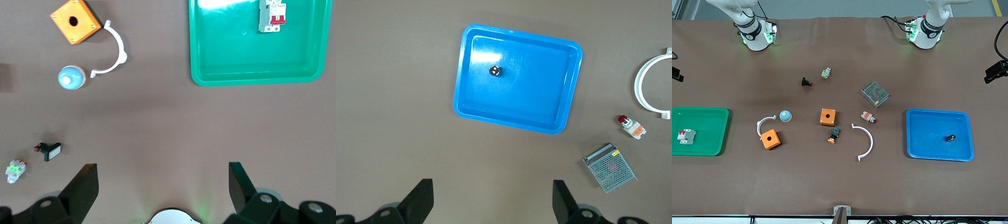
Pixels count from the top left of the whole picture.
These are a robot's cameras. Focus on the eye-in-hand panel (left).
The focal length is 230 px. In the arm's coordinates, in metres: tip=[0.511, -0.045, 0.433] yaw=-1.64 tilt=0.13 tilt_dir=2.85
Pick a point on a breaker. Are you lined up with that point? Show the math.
Breaker: pixel (272, 14)
Going straight down, the gripper lands at: (177, 68)
Error right in the image ≈ 0.212 m
Error up in the image ≈ 0.129 m
Image right, in the arm's axes = (cos(yaw), sin(yaw)) = (cos(-1.64), sin(-1.64)) = (-0.069, -0.998)
Image up, in the arm's axes = (-sin(yaw), cos(yaw)) = (0.998, -0.069)
Move = error right × image right + error up × image up = 0.212 × (-0.069, -0.998) + 0.129 × (0.998, -0.069) = (0.114, -0.220) m
Target = tip + move = (0.511, -0.045) + (0.114, -0.220) = (0.625, -0.265) m
Distance to move = √(0.114² + (-0.220)²) = 0.248 m
Lined up (within 0.02 m)? 0.248 ≥ 0.02, so no
